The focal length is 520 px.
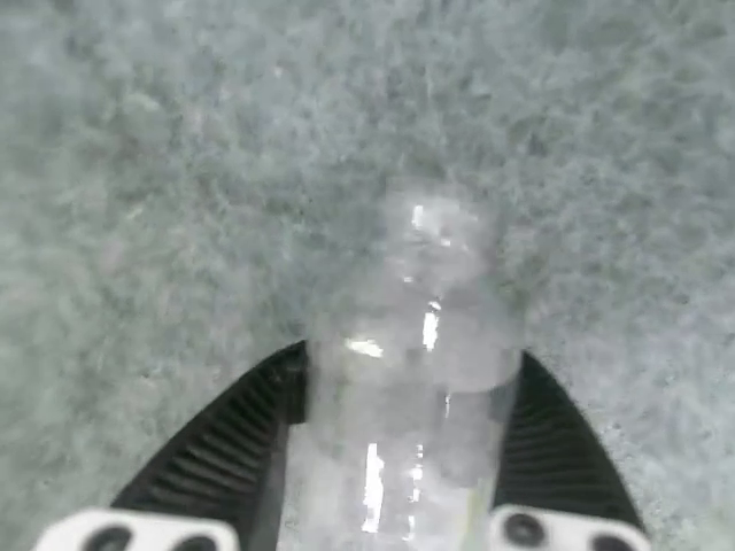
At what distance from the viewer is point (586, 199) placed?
0.384ft

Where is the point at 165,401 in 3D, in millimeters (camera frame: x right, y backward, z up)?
(-56, -138, -33)

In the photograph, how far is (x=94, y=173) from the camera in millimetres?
114

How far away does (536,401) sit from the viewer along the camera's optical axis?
4.21 inches

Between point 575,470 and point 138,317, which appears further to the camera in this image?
point 138,317

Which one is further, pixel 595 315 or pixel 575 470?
pixel 595 315

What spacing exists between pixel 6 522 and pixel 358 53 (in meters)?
0.170

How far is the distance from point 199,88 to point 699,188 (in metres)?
0.111

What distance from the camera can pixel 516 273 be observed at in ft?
0.406

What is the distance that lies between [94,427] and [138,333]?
0.034 m

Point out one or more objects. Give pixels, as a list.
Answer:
- uncapped bottle [431, 287]

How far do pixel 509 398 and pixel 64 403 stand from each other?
0.115 m

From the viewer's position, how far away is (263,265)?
0.402 ft

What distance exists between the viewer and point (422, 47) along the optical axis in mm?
104

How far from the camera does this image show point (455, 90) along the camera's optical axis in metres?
0.108

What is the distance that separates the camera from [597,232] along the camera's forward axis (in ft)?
0.394

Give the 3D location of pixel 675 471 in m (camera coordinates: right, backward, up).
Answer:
(0.085, -0.149, -0.056)
